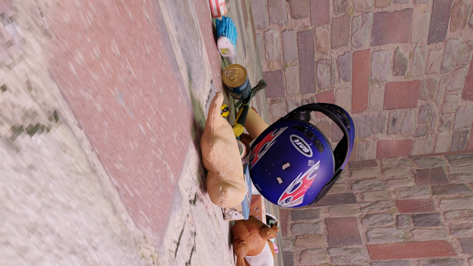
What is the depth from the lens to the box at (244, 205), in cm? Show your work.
Opposite edges: (244, 163), (238, 220)
Actual size parallel to the image plane ~ 14.6 cm
Apparent size = sqrt((244 - 238)**2 + (220 - 163)**2) = 57 px
Focal length ~ 340 px
Depth = focal length * actual size / apparent size = 340 * 14.6 / 57 = 87.1 cm
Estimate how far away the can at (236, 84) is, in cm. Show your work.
Opposite edges: (231, 64), (241, 99)
Actual size parallel to the image plane ~ 11.3 cm
Apparent size = sqrt((241 - 231)**2 + (99 - 64)**2) = 36 px
Depth = focal length * actual size / apparent size = 340 * 11.3 / 36 = 106.7 cm
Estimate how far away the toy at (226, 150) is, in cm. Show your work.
Opposite edges: (215, 94), (233, 207)
Actual size parallel to the image plane ~ 22.8 cm
Apparent size = sqrt((233 - 215)**2 + (207 - 94)**2) = 114 px
Depth = focal length * actual size / apparent size = 340 * 22.8 / 114 = 68.0 cm
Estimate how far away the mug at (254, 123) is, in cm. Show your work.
Opposite edges: (249, 107), (267, 128)
Actual size parallel to the image plane ~ 9.6 cm
Apparent size = sqrt((267 - 249)**2 + (128 - 107)**2) = 28 px
Depth = focal length * actual size / apparent size = 340 * 9.6 / 28 = 116.6 cm
